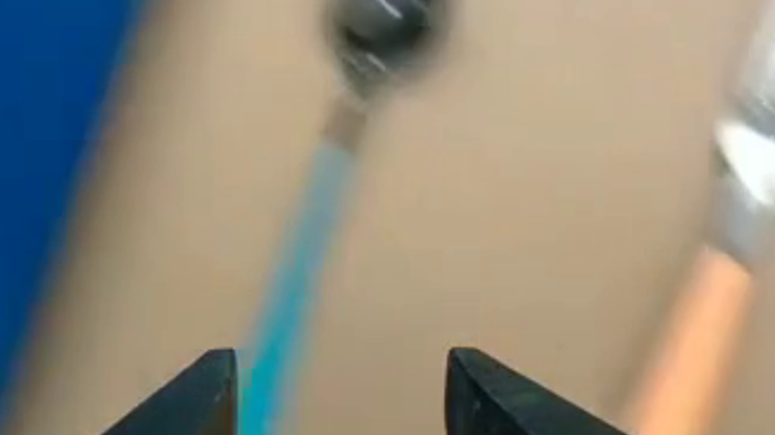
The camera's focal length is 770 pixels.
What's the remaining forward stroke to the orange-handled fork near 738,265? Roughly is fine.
15 centimeters.
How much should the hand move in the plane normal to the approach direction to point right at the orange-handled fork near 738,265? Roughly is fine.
Go 15 centimeters right and 4 centimeters down.
